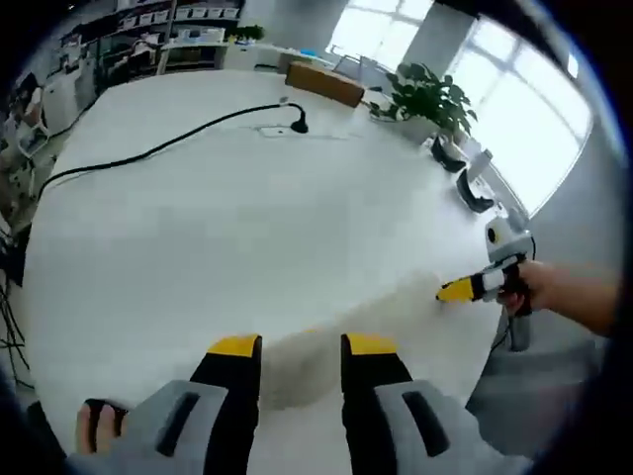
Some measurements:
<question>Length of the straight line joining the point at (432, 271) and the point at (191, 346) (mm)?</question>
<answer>337 millimetres</answer>
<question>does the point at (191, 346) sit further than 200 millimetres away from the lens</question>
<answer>no</answer>
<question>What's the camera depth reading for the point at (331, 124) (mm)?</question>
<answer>494 millimetres</answer>
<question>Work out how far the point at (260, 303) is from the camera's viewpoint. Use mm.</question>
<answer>183 millimetres</answer>
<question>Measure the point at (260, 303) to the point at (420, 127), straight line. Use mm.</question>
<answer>900 millimetres</answer>
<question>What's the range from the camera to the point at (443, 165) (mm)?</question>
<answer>721 millimetres</answer>
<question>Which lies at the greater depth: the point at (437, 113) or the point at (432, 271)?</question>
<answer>the point at (437, 113)</answer>
